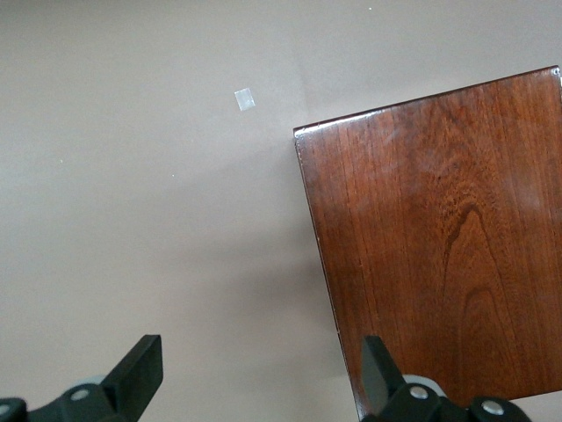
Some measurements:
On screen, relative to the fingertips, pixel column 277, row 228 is higher.
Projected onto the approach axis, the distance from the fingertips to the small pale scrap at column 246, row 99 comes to 38.2 cm.
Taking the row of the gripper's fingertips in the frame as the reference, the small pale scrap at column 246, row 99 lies above it.
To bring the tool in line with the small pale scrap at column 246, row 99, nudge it left.
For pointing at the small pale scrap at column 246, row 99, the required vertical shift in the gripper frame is up.
